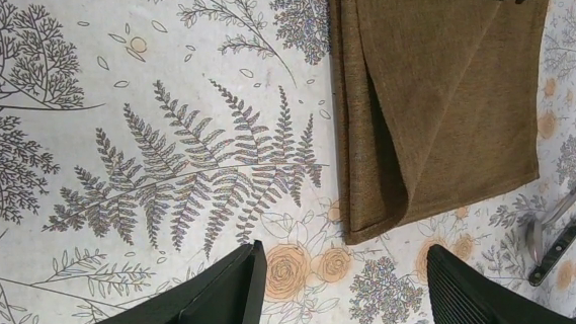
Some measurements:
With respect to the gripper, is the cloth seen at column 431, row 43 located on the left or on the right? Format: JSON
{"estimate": "right"}
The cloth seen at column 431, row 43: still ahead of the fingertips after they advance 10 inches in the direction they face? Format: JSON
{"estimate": false}
